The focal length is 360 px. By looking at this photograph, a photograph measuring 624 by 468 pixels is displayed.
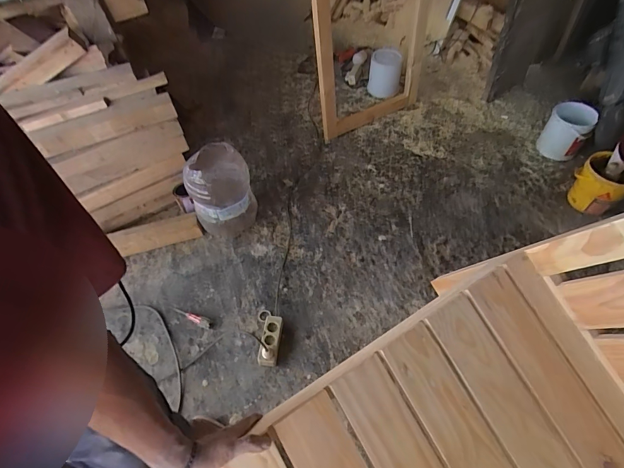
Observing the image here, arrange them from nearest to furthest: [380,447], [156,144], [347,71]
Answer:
[380,447], [156,144], [347,71]

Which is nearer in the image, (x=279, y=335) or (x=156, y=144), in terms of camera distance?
(x=279, y=335)

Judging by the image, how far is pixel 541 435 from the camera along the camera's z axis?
1.983ft

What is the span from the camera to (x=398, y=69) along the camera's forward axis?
1944 mm

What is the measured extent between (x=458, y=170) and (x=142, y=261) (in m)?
1.464

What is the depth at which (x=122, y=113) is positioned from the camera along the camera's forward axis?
1.473 metres

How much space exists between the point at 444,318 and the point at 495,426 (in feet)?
0.627

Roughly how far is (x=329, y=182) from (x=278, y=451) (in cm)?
125.2

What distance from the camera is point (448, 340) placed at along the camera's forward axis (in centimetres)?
61.6

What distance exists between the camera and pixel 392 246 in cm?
140.9

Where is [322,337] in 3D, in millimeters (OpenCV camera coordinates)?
(35, 351, 1215)

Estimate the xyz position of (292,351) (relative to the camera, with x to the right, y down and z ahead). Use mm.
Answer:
(-64, 388, 1185)

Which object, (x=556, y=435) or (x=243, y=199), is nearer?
(x=556, y=435)

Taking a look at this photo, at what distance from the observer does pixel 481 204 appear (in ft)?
5.145

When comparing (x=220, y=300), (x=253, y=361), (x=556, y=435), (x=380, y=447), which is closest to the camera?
(x=380, y=447)

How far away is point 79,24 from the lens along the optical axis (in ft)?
4.855

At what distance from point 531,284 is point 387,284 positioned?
2.101 ft

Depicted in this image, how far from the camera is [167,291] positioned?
1.356 metres

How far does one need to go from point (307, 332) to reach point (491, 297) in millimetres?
699

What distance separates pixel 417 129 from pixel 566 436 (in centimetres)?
152.9

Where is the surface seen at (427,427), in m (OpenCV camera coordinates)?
(0.186, 0.312, 0.574)

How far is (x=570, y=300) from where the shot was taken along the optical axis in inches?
25.76

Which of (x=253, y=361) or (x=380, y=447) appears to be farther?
(x=253, y=361)
